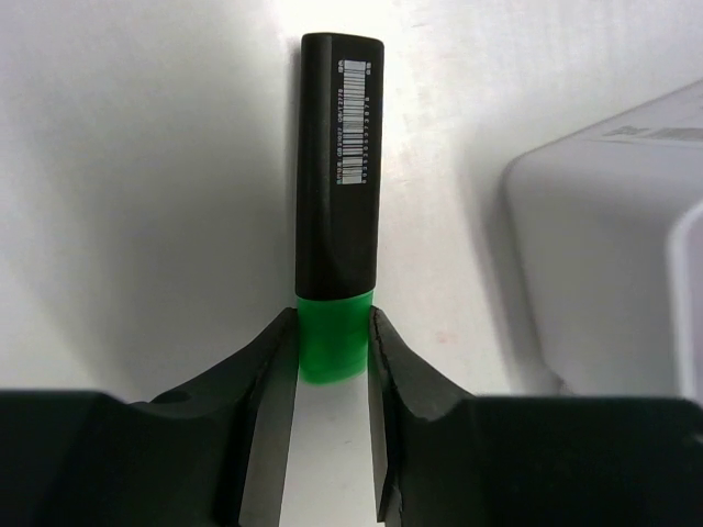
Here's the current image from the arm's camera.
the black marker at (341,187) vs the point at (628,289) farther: the black marker at (341,187)
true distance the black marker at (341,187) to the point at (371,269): 1.1 inches
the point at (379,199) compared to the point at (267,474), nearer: the point at (267,474)
